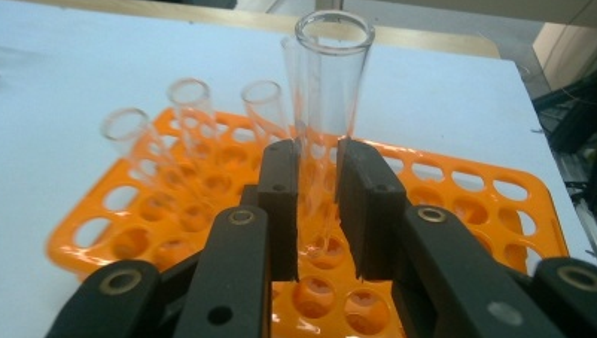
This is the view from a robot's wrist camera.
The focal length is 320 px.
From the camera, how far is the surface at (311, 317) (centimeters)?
Around 13 cm.

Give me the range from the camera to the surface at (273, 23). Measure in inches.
18 in, roughly.

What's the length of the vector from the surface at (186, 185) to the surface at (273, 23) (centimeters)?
Estimated: 37 cm.

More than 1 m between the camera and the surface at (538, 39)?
yes

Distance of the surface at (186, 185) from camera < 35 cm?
yes

